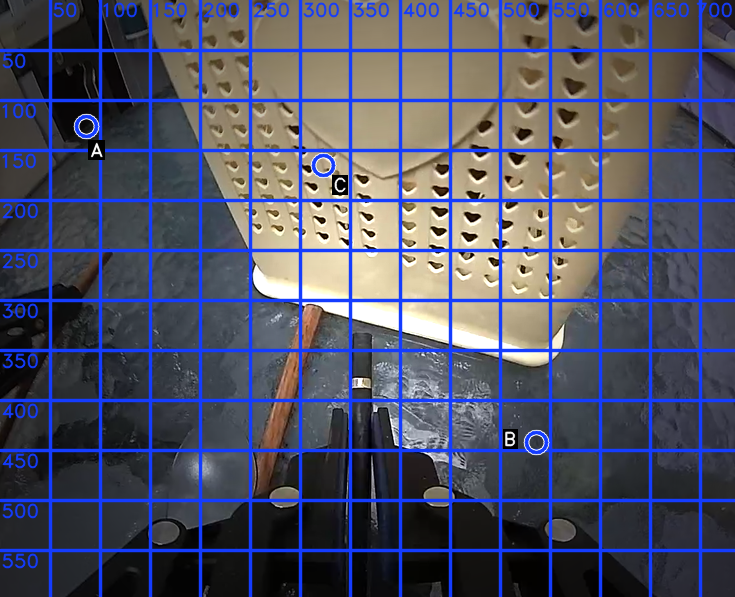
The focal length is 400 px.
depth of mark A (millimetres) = 737
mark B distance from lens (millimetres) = 121
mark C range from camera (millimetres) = 90
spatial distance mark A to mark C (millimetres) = 1027
